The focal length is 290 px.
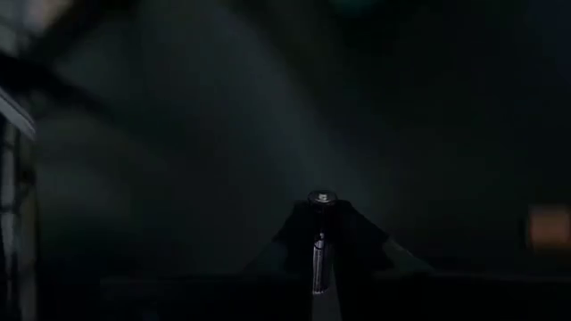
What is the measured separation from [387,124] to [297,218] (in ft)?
0.494

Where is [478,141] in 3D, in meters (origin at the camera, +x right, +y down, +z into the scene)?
(0.123, -0.013, 0.187)

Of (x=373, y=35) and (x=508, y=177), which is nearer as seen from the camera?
(x=508, y=177)

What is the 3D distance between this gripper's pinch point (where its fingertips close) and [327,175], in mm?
117

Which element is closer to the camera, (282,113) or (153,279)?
(153,279)

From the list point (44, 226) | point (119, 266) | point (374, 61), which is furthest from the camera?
point (44, 226)

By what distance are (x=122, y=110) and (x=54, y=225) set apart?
0.551 feet

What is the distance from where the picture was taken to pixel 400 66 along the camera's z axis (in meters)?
0.220

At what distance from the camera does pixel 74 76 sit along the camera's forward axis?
1.395 feet

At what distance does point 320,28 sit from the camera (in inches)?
10.19

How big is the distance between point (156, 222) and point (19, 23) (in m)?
0.546

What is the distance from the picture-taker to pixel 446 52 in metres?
0.208

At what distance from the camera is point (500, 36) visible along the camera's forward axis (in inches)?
7.72

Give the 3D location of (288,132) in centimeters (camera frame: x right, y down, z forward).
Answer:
(0.1, -2.5, 24.8)

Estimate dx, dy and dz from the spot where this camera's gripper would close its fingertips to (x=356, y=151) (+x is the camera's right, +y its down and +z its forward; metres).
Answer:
(0.041, -0.027, 0.110)

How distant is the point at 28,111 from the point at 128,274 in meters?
0.360

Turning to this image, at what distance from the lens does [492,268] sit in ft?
0.554

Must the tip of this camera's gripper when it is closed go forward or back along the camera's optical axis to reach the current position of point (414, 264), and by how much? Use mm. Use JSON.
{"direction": "back", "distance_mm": 47}

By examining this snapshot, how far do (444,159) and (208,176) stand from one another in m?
0.197

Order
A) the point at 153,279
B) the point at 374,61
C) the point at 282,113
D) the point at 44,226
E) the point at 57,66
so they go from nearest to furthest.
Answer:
the point at 153,279, the point at 374,61, the point at 282,113, the point at 44,226, the point at 57,66

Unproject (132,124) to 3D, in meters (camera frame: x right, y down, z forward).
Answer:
(-0.182, -0.044, 0.341)

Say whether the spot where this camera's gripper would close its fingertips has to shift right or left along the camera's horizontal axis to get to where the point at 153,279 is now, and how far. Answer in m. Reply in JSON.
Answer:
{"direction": "left", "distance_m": 0.027}

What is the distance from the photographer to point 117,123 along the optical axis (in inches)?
13.93

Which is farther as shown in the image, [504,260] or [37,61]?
[37,61]

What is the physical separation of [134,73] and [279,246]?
14.63 inches

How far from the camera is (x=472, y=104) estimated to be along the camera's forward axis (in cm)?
19.3

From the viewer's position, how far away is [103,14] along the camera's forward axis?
430 mm
